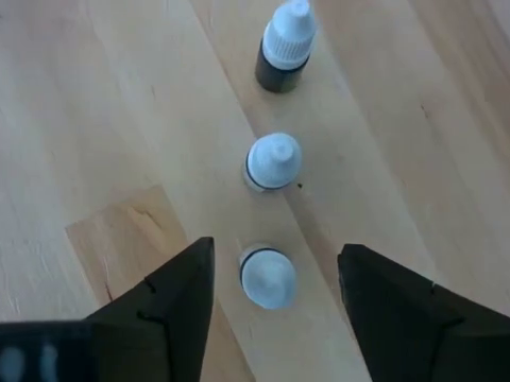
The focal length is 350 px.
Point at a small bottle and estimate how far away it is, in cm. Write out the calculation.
Pixel: (285, 49)
Opposite edges: (262, 37), (310, 53)
Size in the image = √((310 - 262)² + (53 - 37)²) = 51 px
Physical size ≈ 1.7 cm
Depth = focal length · physical size / size in the image = 350 · 1.7 / 51 = 11.7 cm
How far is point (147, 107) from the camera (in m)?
0.14
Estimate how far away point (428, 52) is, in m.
0.15
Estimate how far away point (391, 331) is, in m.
0.08
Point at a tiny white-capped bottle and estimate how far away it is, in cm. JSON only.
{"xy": [266, 266], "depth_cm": 10.4}
